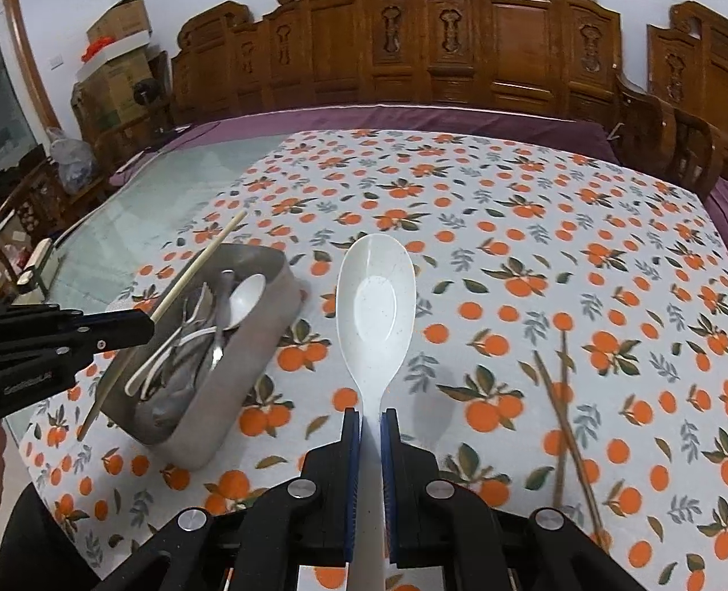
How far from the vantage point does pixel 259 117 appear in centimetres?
134.6

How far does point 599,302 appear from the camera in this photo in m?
0.288

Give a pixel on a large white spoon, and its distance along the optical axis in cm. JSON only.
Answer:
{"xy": [376, 302], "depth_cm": 15.0}

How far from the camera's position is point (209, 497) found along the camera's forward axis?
21.7cm

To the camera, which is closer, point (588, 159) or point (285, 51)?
point (588, 159)

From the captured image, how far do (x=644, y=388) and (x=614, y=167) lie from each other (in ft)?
1.506

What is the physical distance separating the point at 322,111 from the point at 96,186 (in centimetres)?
129.3

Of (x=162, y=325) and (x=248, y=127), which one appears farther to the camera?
(x=248, y=127)

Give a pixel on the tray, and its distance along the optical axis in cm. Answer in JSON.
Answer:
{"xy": [257, 342], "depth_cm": 28.2}

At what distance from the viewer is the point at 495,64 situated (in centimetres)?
95.2

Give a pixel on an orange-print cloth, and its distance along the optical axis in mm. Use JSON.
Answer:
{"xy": [543, 222], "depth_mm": 382}

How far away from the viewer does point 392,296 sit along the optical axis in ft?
0.496

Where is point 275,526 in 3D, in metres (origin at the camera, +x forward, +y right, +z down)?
(0.061, -0.019, 0.048)

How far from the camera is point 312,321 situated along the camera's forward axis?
32.5 cm

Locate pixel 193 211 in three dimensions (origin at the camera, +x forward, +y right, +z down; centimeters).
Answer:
(55.7, -29.8, -15.4)

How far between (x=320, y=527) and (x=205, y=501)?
0.214m

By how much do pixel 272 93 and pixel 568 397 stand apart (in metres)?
1.611

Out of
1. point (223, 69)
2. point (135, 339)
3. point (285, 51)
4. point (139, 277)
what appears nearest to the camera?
point (135, 339)

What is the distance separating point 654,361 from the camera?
232mm

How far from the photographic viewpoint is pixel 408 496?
0.246ft
